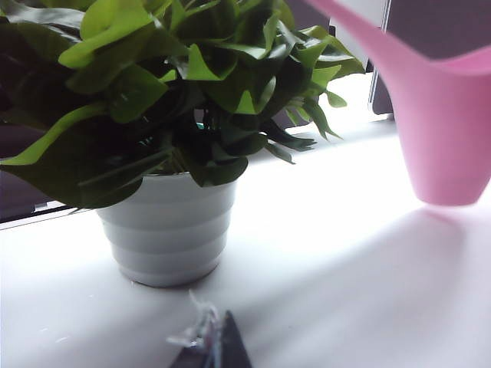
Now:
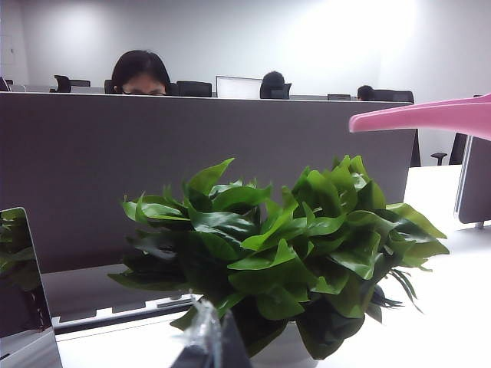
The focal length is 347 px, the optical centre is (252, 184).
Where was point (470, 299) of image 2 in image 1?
[382, 173]
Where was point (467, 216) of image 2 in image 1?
[380, 106]
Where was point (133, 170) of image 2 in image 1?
out of view
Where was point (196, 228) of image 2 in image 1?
[13, 21]
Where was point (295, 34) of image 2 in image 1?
out of view
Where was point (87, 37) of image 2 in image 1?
out of view
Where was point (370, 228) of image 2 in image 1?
[268, 8]
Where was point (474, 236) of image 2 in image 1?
[386, 125]
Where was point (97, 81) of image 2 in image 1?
out of view
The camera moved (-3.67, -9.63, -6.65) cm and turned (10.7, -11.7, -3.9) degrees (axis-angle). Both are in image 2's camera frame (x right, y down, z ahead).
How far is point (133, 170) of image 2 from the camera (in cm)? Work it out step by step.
In image 1: out of view, so can't triangulate
Depth by eye: about 62.1 cm
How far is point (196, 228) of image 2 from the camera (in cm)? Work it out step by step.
In image 1: (13, 21)
Lens distortion: small
With the camera's turn undone = (13, 21) rotated by (-10.7, 11.7, 3.9) degrees = (124, 96)
Parallax in y = 96 - 228 = -132 px
Pixels from centre = 96 - 184 = -88 px
Depth = (focal length * move down - pixels from centre * move ahead) / parallax = (347 * (-9.63) - (-88) * (-6.65)) / (-132) = (-3341.61 - 585.2) / (-132) = -3926.81 / (-132) = 29.7 cm
